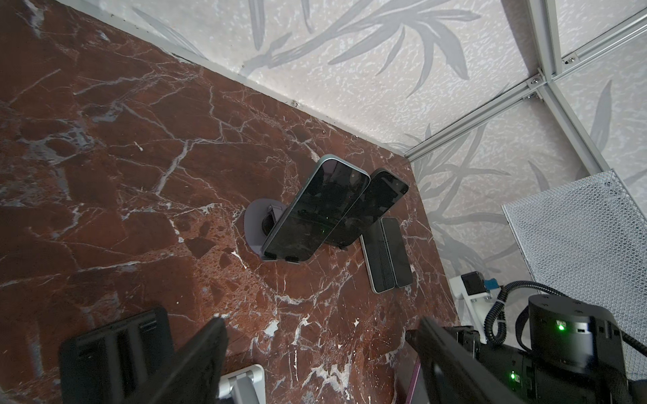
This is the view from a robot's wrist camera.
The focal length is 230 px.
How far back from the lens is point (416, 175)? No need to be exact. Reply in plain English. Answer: Maybe 32 in.
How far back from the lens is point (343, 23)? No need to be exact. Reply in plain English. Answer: Maybe 15 in.
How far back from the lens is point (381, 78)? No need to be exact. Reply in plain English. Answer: Maybe 20 in.
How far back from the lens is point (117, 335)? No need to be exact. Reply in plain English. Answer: Maybe 7 in.
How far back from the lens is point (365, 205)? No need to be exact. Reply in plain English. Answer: Maybe 13 in.
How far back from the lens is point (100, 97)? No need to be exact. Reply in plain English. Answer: Maybe 10 in.
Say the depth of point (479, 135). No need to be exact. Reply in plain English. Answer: I'd estimate 26 in.
